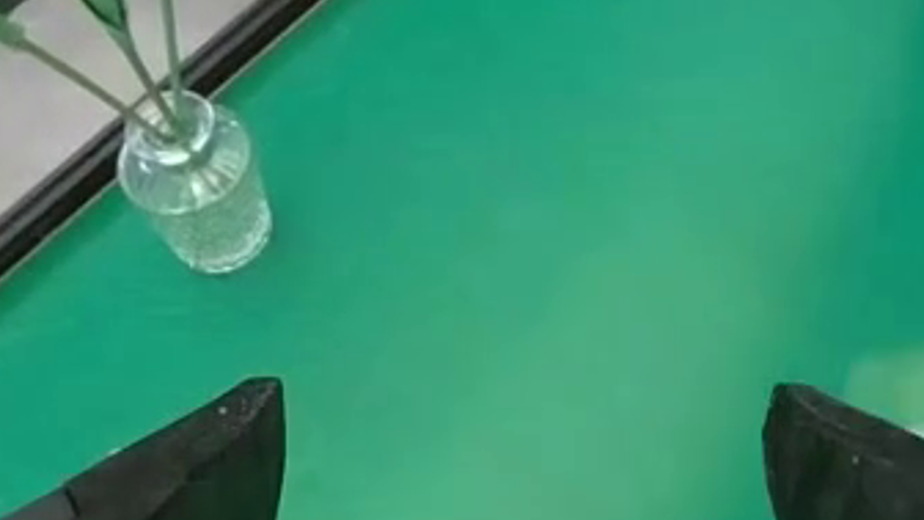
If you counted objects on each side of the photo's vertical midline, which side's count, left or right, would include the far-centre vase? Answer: left
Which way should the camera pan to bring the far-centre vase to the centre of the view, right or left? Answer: left
